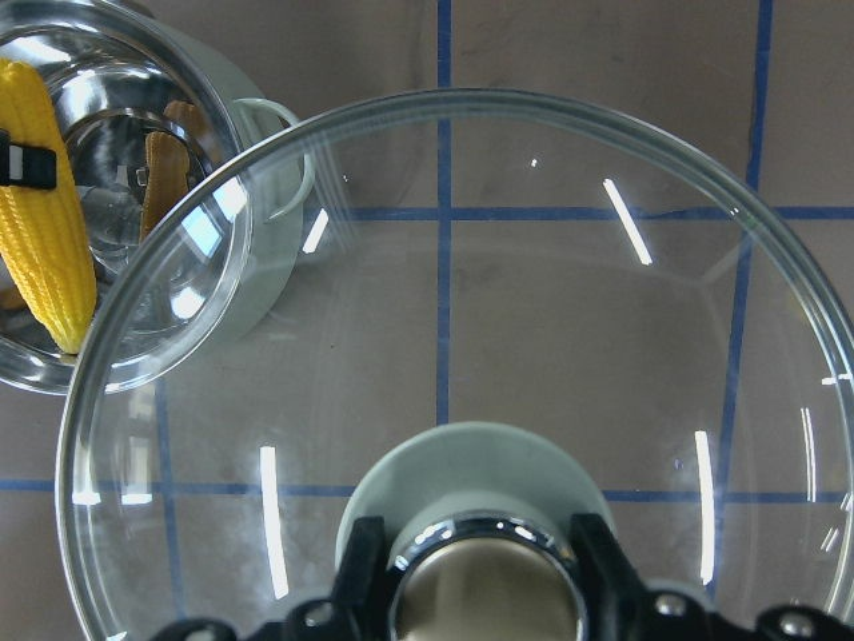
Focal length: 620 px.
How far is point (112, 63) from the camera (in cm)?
40.4
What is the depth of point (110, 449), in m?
0.187
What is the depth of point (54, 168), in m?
0.332
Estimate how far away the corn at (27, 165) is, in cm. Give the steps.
True size ≈ 17.3 cm
Endpoints: (6, 61), (65, 351)
Apparent size = √((65 − 6)² + (351 − 61)²) = 296 px
Depth = focal length × true size / apparent size = 620 × 17.3 / 296 = 36.2 cm
